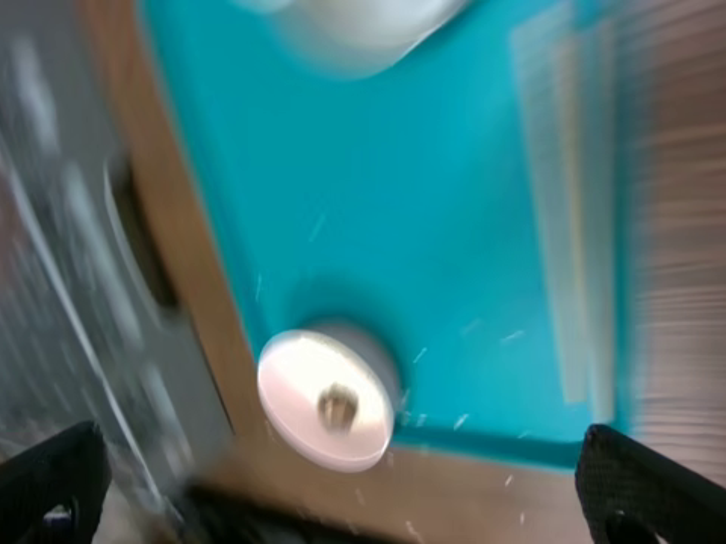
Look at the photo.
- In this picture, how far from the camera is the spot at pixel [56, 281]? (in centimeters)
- 39.5 cm
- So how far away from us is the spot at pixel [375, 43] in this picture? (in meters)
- 0.298 m
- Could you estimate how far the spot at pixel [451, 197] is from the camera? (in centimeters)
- 31.9 cm
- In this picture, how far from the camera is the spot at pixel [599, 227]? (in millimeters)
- 285 mm
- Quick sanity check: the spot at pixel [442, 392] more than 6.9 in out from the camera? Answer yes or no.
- yes
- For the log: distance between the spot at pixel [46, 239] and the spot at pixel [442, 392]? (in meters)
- 0.341 m
